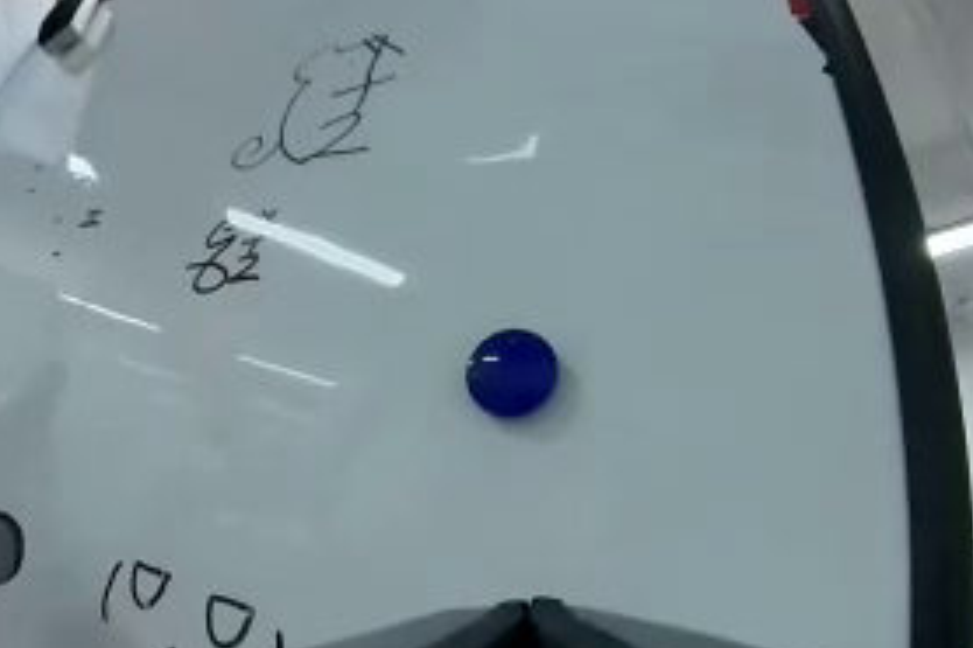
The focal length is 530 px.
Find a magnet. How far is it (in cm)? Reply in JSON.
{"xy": [512, 373], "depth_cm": 16.3}
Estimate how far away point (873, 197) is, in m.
0.17
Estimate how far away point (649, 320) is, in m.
0.17
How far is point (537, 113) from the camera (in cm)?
22.3
